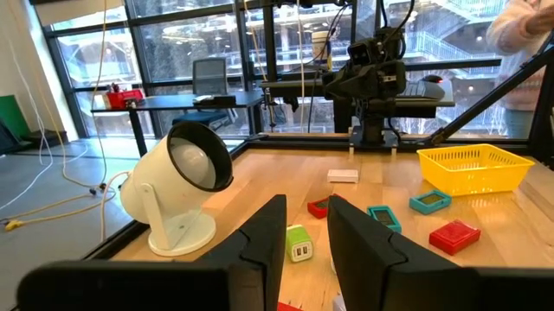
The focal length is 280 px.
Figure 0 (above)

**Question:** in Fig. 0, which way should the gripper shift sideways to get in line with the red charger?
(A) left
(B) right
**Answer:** B

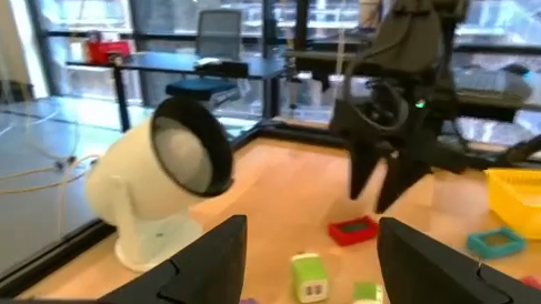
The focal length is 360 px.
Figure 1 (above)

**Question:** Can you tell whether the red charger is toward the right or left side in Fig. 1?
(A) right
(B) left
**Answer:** A

